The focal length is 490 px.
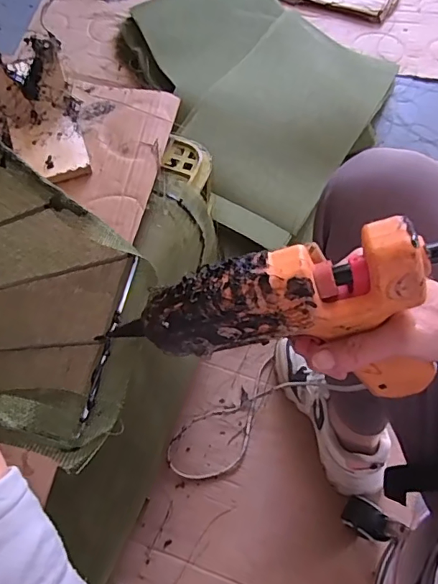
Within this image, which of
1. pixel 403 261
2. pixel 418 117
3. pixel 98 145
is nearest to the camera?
pixel 403 261

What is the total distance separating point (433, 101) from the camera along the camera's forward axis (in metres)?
1.067

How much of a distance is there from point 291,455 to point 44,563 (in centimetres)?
61.6

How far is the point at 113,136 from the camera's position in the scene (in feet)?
1.876

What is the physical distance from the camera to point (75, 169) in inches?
21.19

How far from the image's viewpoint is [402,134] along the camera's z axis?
3.357ft

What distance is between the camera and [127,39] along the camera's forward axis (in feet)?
3.617

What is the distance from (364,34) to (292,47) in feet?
0.813

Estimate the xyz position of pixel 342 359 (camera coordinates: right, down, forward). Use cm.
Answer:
(7.0, 3.8, 28.1)

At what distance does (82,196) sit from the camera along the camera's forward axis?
53.6 centimetres

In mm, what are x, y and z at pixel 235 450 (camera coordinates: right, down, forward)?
(24, 243, 744)

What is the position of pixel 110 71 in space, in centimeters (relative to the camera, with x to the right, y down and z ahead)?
(-25.0, -50.7, 110.0)

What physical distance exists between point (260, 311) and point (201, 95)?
738 mm

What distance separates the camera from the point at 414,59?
44.44 inches

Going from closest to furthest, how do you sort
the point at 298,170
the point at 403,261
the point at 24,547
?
the point at 24,547
the point at 403,261
the point at 298,170

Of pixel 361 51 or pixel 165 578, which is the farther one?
pixel 361 51

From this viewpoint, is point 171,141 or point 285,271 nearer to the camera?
point 285,271

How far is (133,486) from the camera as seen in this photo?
27.76 inches

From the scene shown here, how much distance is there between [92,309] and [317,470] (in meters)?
0.450

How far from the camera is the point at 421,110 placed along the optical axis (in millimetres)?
1052

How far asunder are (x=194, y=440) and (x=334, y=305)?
1.744ft

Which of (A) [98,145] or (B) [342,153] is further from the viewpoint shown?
(B) [342,153]

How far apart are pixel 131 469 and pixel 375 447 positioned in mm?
346
